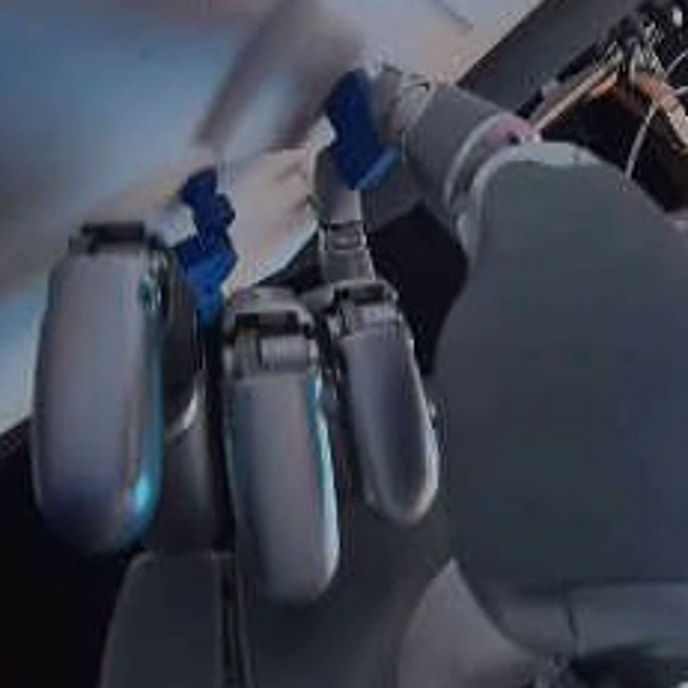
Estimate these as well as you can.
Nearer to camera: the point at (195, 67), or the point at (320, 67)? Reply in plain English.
Of the point at (320, 67) and the point at (195, 67), the one nearer the lens is the point at (195, 67).
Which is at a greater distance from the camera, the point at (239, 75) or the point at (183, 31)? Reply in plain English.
Checking the point at (239, 75) against the point at (183, 31), the farther from the camera turns out to be the point at (239, 75).
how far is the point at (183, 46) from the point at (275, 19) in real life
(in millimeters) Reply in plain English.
Going straight from the point at (275, 19) to the point at (183, 46) covers 23 mm.
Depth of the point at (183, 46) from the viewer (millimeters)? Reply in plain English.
In camera coordinates, the point at (183, 46) has a depth of 74 mm.
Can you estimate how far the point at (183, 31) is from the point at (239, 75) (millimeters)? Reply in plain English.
The distance from the point at (239, 75) to the point at (183, 31) is 24 mm.
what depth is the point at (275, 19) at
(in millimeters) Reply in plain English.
From the lens, the point at (275, 19) is about 82 mm away.
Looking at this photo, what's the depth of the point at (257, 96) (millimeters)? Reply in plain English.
The point at (257, 96) sits 96 mm from the camera.
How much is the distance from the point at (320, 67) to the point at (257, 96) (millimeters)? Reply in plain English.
The vector from the point at (320, 67) to the point at (257, 96) has a length of 21 mm.
